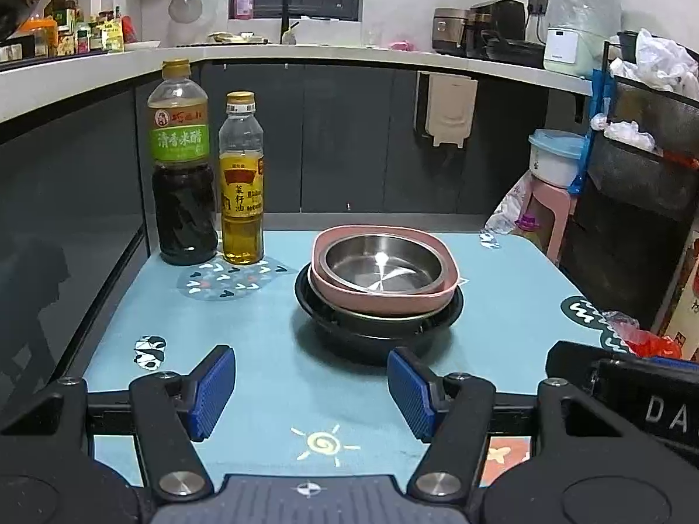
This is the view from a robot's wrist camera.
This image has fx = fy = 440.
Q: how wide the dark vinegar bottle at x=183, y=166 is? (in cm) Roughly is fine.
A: roughly 7 cm
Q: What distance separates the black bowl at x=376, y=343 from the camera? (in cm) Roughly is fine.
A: Around 35 cm.
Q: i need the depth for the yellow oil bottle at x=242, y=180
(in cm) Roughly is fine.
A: 49 cm, roughly.
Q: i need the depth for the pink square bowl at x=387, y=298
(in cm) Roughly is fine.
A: Maybe 34 cm.
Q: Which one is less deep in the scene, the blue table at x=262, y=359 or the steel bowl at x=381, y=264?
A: It looks like the blue table is nearer.
